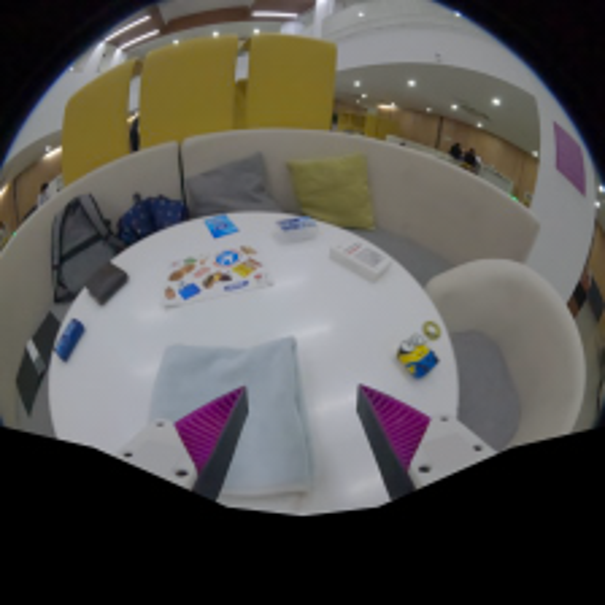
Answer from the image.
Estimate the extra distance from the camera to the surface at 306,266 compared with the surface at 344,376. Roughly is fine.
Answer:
Roughly 17 centimeters.
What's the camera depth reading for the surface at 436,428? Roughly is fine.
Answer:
Roughly 9 centimeters.
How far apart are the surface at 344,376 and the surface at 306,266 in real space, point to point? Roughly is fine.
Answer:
Roughly 25 centimeters.
